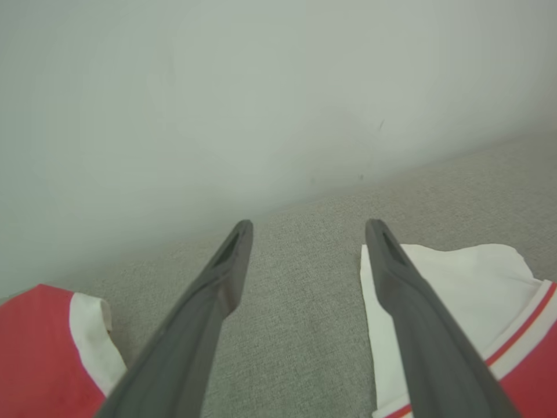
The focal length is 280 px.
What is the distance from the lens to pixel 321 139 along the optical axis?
40.5cm

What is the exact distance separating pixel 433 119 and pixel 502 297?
0.33 metres

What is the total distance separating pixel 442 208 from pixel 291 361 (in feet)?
0.73

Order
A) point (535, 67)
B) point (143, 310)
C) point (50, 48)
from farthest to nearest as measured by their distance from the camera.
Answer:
point (535, 67)
point (50, 48)
point (143, 310)

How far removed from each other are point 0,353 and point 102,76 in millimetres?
256

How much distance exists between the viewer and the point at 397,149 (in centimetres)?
45.1

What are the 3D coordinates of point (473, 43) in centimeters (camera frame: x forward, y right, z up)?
(38.2, 28.2, 24.1)

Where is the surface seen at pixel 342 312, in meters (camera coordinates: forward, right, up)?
(0.205, 0.048, -0.078)

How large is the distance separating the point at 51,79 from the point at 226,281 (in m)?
0.33

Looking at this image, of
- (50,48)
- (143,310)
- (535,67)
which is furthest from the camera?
(535,67)

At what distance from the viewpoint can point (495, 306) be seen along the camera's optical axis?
18.9 centimetres

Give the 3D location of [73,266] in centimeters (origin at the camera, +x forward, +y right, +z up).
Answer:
(41.0, -28.5, -8.1)

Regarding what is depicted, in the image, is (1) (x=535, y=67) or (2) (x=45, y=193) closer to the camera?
(2) (x=45, y=193)

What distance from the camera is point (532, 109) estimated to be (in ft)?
1.58

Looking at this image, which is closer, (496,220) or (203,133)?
(496,220)

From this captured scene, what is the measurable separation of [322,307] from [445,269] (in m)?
0.11

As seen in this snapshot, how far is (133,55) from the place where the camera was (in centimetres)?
29.8

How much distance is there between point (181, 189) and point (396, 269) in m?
0.35

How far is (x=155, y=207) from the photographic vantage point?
39.5cm

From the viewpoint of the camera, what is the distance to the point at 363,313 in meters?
0.20

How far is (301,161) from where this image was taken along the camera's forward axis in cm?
41.6

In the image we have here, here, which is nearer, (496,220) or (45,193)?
(496,220)

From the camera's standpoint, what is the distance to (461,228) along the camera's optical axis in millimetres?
260
